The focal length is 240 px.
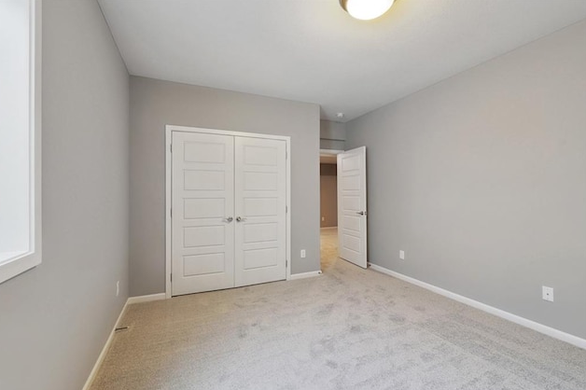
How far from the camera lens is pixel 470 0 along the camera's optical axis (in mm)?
1720

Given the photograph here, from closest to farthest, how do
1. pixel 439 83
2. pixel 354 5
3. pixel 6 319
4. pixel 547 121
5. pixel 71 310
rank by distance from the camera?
1. pixel 6 319
2. pixel 71 310
3. pixel 354 5
4. pixel 547 121
5. pixel 439 83

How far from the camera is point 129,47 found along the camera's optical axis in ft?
7.37

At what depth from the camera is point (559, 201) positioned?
6.69 feet

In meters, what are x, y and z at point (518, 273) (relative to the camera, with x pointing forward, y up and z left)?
(2.29, -0.75, -2.14)

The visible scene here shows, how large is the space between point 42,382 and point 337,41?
2893mm

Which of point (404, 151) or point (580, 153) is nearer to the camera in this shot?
point (580, 153)

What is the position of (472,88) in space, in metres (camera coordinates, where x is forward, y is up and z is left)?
(2.64, 1.17, -1.97)

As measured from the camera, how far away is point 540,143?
2.14 meters

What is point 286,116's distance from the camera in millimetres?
3517

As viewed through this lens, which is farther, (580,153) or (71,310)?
(580,153)

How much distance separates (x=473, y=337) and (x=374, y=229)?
2.07 m

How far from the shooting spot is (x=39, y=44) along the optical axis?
3.31ft

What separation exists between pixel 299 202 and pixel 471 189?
6.90 ft

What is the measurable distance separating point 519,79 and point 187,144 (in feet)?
11.6

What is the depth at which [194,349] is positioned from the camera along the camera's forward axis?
190 cm

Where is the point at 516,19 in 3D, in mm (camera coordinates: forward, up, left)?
(1907, 1392, -1767)

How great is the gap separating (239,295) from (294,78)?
2708 millimetres

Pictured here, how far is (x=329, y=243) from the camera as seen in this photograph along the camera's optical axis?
20.0 feet

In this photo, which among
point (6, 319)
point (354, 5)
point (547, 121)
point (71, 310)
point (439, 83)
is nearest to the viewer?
point (6, 319)

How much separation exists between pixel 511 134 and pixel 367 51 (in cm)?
162

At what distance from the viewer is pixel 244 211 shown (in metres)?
3.25

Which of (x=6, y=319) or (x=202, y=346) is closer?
(x=6, y=319)
